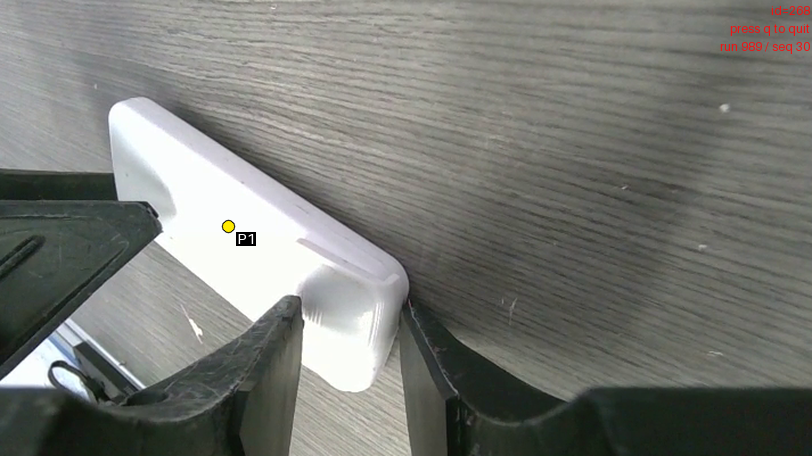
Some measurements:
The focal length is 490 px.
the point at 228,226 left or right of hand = left
